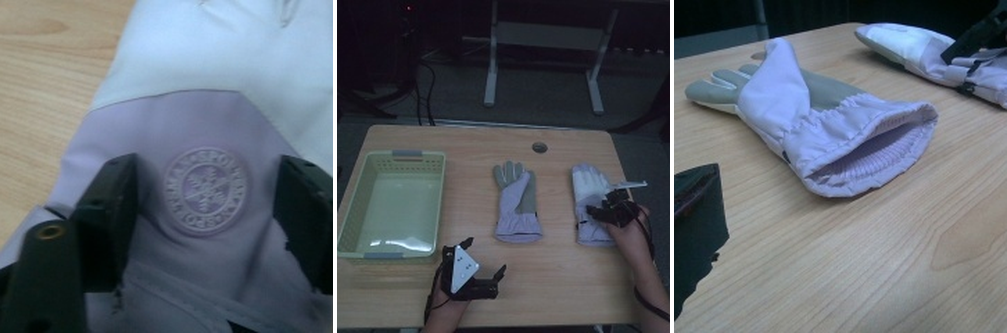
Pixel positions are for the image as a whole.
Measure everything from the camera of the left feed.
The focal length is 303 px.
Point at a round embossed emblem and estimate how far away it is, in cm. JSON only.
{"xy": [204, 189], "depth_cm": 9.9}
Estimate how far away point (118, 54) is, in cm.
13.7
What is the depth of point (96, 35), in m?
0.159
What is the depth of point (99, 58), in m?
0.152
